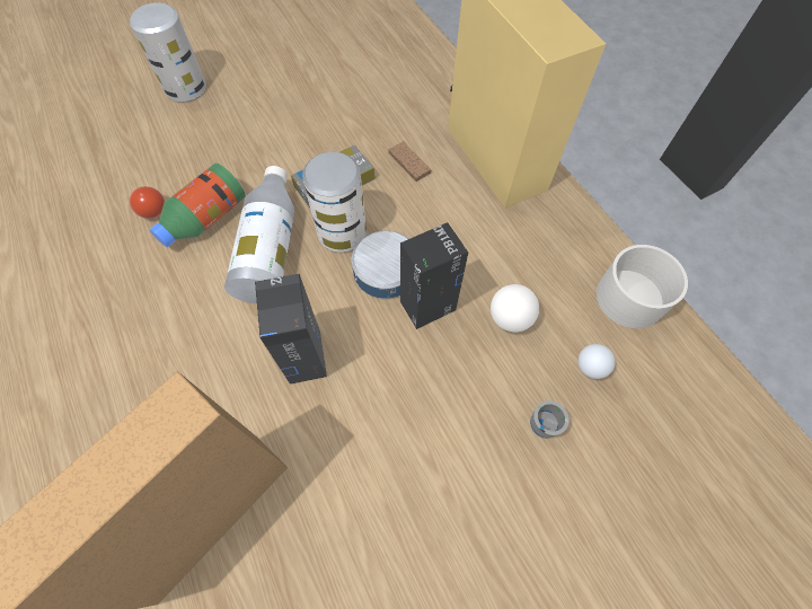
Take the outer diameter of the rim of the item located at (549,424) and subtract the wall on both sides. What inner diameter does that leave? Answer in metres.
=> 0.029
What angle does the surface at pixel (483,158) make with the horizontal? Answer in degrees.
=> 90
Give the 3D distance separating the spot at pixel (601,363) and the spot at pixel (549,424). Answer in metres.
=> 0.089
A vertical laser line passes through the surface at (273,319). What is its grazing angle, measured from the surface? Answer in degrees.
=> 90
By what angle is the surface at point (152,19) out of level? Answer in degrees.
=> 0
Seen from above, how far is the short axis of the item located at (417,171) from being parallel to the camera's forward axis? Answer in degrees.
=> 53
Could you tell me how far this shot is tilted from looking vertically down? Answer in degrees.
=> 27
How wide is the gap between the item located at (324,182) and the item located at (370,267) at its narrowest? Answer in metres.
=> 0.009
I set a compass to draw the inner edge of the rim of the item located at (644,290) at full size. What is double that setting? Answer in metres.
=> 0.078
